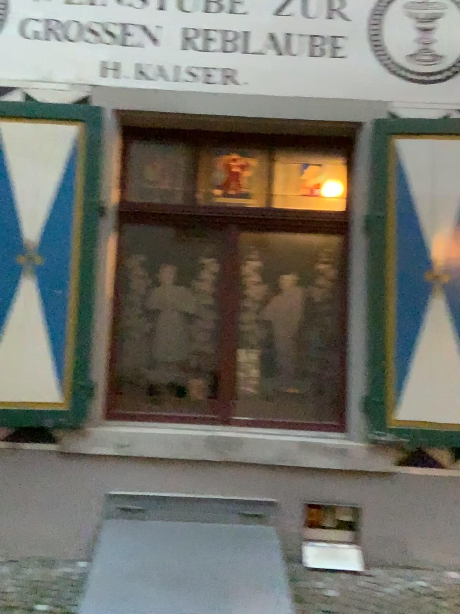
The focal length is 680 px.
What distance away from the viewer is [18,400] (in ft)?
12.5

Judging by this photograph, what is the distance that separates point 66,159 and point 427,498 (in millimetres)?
2854

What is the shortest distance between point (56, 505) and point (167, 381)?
95 centimetres

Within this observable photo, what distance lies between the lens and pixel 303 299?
425 cm

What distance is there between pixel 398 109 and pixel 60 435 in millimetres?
2799

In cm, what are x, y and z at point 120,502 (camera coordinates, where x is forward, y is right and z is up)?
(384, -62, -110)

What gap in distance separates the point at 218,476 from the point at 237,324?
3.02ft

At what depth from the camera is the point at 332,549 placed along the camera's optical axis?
380cm

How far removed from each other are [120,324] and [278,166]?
148 centimetres

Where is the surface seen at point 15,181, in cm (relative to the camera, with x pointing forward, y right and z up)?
(397, -127, 74)

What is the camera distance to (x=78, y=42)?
163 inches

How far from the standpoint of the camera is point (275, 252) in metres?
4.28

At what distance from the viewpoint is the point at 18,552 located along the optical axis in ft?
12.5

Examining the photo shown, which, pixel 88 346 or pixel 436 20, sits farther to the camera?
pixel 436 20

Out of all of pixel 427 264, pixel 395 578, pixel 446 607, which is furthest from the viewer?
pixel 427 264

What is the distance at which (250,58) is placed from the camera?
4.17 m

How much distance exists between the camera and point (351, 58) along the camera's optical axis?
4.18 meters

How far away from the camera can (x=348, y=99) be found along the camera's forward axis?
4145 millimetres

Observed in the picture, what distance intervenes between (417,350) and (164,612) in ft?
6.39

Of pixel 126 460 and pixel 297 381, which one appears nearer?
pixel 126 460

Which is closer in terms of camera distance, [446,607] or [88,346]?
[446,607]

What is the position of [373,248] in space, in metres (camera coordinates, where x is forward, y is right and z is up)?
(4.05, 0.85, 0.35)

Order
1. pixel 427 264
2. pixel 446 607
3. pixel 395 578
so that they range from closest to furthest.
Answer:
pixel 446 607, pixel 395 578, pixel 427 264
